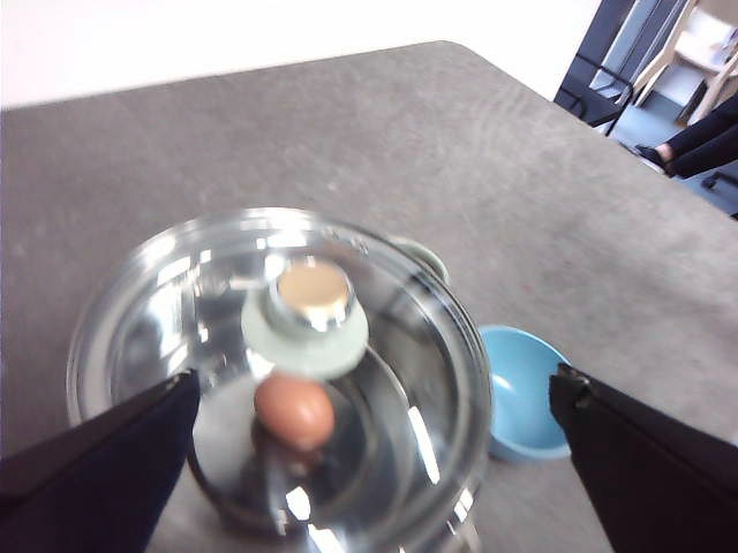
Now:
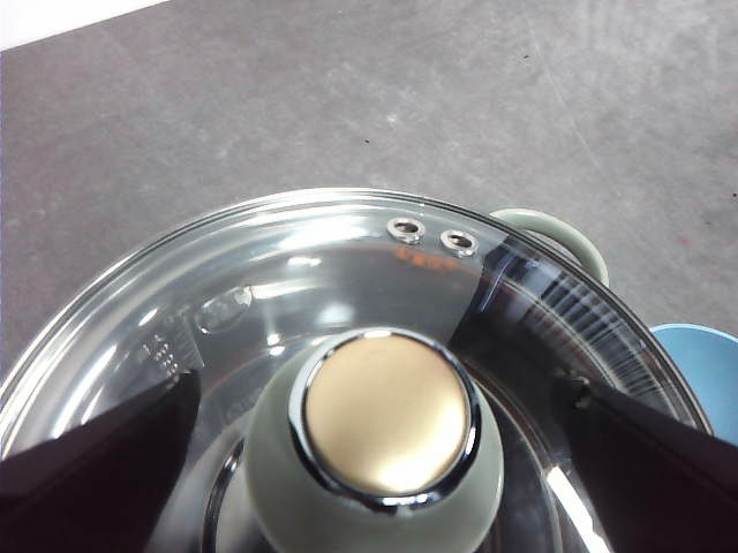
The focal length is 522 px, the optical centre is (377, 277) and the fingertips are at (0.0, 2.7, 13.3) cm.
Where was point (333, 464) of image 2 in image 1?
[290, 308]
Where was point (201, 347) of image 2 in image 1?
[197, 306]
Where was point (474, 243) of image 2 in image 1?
[368, 246]
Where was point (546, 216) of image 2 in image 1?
[421, 247]
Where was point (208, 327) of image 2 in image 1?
[202, 295]
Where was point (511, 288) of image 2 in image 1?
[392, 278]
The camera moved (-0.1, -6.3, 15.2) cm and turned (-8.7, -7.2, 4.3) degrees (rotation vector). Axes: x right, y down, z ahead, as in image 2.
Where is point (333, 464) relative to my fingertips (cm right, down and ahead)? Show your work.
Same point in image 1: (290, 308)
Lens distortion: small
Without the rotation = (290, 308) rotated by (8.7, 7.2, -4.3) degrees = (356, 233)
Shift in y = 233 - 464 = -231 px
Pixels from centre = 233 - 277 = -44 px
Depth = (focal length × move down - pixels from centre × move ahead) / shift = (522 × (-6.3) - (-44) × 15.2) / (-231) = (-3288.6 - (-668.8)) / (-231) = -2619.8 / (-231) = 11.3 cm
Right of the camera = (x - centre x) × depth / focal length = (333 - 377) × 11.3 / 522 = -1.0 cm
Down from the camera = (y - centre y) × depth / focal length = (464 - 277) × 11.3 / 522 = 4.0 cm
From the fingertips = (right, down, depth) - fingertips = (-1.0, 4.0, 11.3) - (0.0, 2.7, 13.3) = (-1.0, 1.3, -2.0) cm
Between the fingers? yes
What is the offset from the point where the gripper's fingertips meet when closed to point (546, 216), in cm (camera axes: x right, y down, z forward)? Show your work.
Same point in image 1: (421, 247)
Lens distortion: small
Without the rotation = (421, 247) rotated by (8.7, 7.2, -4.3) degrees = (484, 159)
Shift in x = 484 - 546 = -62 px
Pixels from centre = 484 - 377 = 107 px
Depth = (focal length × move right - pixels from centre × move ahead) / shift = (522 × (-0.1) - 107 × 15.2) / (-62) = (-52.2 - 1626.4) / (-62) = -1678.6 / (-62) = 27.1 cm
Right of the camera = (x - centre x) × depth / focal length = (546 - 377) × 27.1 / 522 = 8.8 cm
Down from the camera = (y - centre y) × depth / focal length = (216 - 277) × 27.1 / 522 = -3.2 cm
From the fingertips = (right, down, depth) - fingertips = (8.8, -3.2, 27.1) - (0.0, 2.7, 13.3) = (8.8, -5.9, 13.8) cm
Between the fingers? no
